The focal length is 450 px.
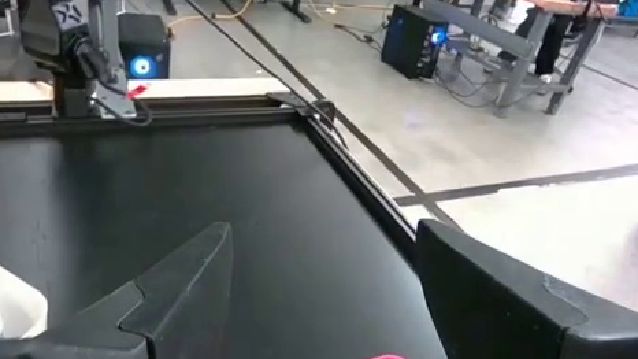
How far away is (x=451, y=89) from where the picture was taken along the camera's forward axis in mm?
3347

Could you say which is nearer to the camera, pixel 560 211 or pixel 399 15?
pixel 560 211

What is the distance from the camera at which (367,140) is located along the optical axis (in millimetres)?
2473

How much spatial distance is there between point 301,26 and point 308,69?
1.038 meters

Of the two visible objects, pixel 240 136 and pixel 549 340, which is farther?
pixel 240 136

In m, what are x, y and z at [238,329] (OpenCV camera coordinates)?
(-0.074, 0.137, 0.406)

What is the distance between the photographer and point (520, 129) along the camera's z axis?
2.966 metres

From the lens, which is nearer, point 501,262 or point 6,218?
point 501,262

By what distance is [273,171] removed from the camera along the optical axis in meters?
0.628

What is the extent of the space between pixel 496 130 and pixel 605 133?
0.883 m

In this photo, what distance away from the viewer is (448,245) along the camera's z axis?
91 mm

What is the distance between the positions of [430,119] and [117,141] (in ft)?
8.070

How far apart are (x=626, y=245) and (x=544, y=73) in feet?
5.363

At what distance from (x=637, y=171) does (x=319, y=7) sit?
3170 mm

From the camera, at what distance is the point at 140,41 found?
6.250 feet

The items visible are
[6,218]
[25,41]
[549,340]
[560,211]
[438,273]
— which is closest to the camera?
[549,340]

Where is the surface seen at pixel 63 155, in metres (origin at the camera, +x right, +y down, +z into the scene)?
(-0.338, -0.032, 0.566)

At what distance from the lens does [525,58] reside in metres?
2.897

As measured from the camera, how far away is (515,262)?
8.4cm

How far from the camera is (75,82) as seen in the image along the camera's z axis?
1.965 feet

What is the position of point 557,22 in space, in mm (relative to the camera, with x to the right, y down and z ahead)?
(1600, -1055, 3040)

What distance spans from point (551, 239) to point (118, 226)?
6.513 feet

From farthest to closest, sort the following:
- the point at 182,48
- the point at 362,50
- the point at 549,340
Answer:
1. the point at 362,50
2. the point at 182,48
3. the point at 549,340
